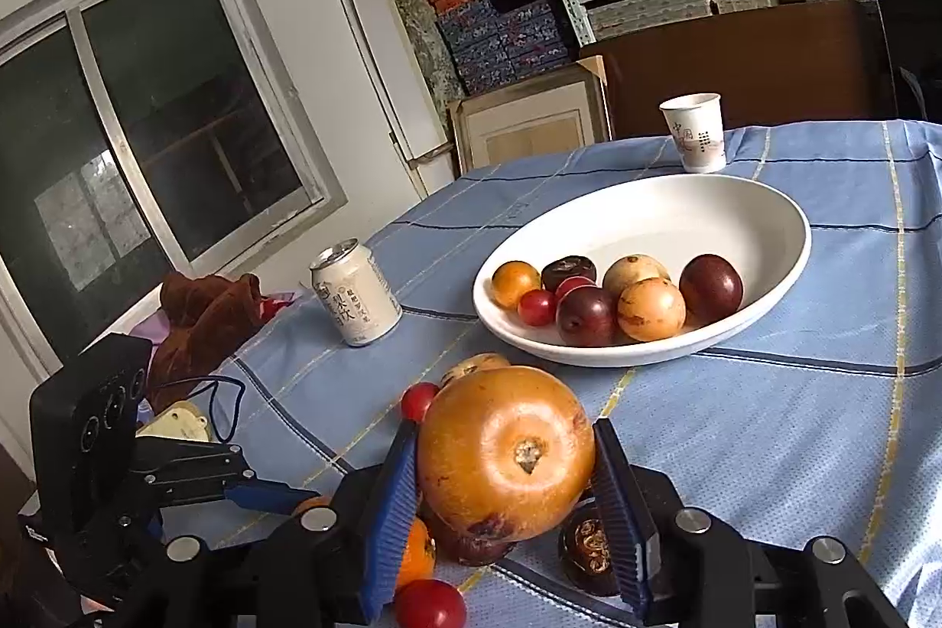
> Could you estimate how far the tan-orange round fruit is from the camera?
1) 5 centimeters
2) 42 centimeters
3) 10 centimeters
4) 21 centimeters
3
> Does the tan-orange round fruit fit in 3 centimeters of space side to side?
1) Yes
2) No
2
